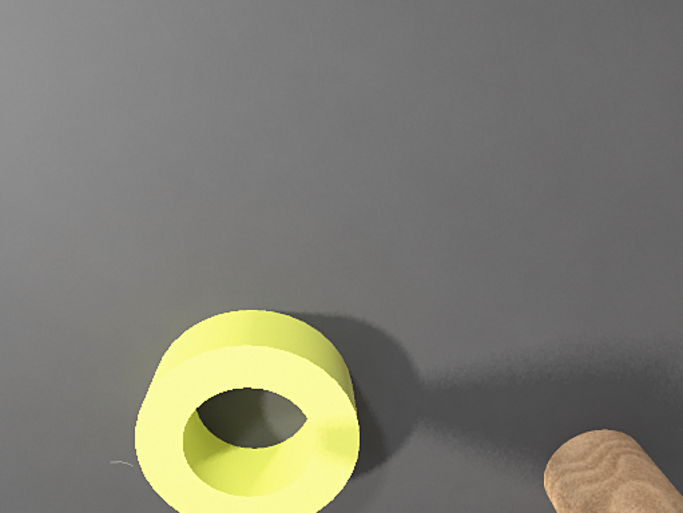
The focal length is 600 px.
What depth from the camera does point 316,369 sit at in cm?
14.0

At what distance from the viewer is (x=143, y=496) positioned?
6.77 inches

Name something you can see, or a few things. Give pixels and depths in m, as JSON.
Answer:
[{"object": "cylinder", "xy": [630, 509], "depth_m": 0.147}]

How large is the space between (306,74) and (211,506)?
4.27 inches

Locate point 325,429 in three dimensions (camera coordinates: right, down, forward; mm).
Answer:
(-4, 42, 146)

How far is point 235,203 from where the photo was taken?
144mm

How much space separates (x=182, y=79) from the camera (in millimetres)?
134

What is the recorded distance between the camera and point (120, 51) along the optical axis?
13.1 centimetres

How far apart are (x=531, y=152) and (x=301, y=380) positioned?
0.077m

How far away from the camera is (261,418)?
16.6 centimetres

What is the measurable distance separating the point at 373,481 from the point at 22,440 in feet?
0.324

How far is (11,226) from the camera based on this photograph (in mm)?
142

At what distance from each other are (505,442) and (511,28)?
11.2 cm

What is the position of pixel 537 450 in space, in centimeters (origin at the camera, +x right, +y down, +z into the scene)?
(5.7, 5.7, 17.6)

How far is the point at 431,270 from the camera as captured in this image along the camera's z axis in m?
0.154
